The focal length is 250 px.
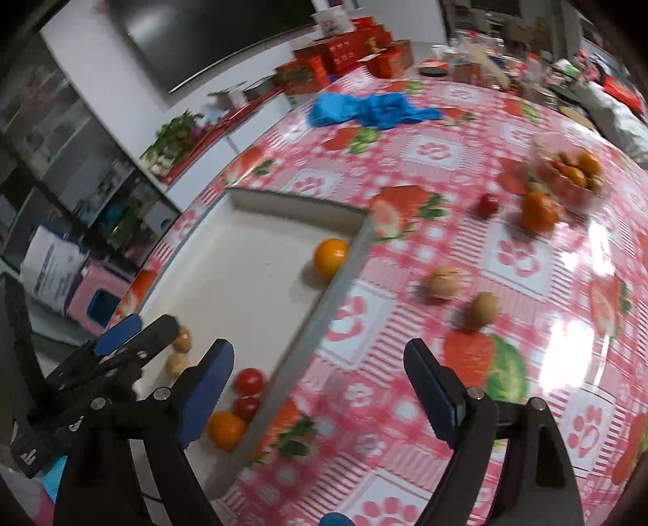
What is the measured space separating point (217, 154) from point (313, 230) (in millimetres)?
1497

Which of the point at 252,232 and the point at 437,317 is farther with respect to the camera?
the point at 252,232

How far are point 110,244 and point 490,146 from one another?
166.0cm

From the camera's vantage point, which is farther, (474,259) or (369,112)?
(369,112)

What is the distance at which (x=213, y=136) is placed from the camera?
1.33 metres

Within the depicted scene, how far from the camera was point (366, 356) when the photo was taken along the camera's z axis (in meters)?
0.18

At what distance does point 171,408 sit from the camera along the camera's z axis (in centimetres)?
6.4

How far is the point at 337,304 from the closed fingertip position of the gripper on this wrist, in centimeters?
7.2

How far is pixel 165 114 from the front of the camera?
117.7 cm

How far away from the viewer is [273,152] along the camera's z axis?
14.17 inches

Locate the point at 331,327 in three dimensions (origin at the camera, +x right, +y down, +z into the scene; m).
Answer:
(0.011, 0.041, 0.201)

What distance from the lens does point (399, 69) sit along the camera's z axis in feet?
5.44

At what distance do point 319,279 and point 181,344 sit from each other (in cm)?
15.5

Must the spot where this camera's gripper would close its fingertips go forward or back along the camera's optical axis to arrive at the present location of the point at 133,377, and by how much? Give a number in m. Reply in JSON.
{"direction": "back", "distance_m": 0.026}

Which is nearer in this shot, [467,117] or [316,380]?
[316,380]

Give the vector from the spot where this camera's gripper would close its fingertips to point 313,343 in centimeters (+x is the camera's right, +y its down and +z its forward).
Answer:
(-0.4, 1.4, 5.4)

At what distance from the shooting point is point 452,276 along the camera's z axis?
16.4 centimetres

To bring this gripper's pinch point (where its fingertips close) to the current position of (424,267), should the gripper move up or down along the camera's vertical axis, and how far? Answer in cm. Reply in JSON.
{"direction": "up", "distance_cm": 4.4}

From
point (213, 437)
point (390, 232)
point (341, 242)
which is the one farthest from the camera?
point (390, 232)

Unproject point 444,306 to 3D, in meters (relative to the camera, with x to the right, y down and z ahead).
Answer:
(0.100, 0.023, 0.177)

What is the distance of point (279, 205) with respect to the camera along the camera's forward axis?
26.9 centimetres

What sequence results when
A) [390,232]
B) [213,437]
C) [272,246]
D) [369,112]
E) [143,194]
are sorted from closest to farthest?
[213,437] < [390,232] < [272,246] < [369,112] < [143,194]

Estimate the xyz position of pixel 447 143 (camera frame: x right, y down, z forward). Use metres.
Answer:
(0.176, -0.181, 0.269)

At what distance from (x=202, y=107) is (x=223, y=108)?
0.18 m

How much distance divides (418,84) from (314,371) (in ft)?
1.88

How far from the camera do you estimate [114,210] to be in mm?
1044

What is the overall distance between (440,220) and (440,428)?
0.20 m
